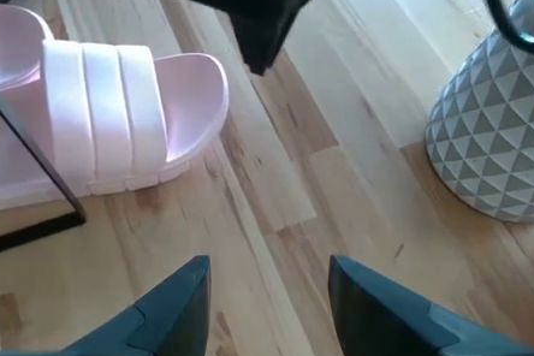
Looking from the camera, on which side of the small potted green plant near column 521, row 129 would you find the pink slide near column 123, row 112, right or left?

left

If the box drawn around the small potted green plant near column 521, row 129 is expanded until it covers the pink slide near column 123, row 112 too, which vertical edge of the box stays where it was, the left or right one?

right

